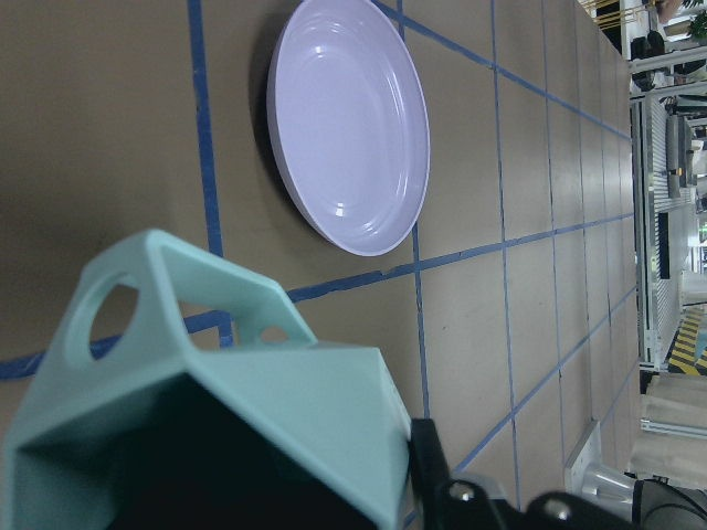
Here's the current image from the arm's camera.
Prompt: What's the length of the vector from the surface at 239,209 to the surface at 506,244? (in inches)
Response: Approximately 19.0 inches.

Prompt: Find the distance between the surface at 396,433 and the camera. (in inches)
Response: Approximately 5.8 inches.

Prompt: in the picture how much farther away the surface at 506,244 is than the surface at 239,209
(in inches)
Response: Approximately 15.3 inches.

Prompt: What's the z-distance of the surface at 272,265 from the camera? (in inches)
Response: Approximately 13.7 inches.

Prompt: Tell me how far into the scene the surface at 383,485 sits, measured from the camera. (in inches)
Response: Approximately 4.7 inches.

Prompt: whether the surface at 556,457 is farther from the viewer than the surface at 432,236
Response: Yes.

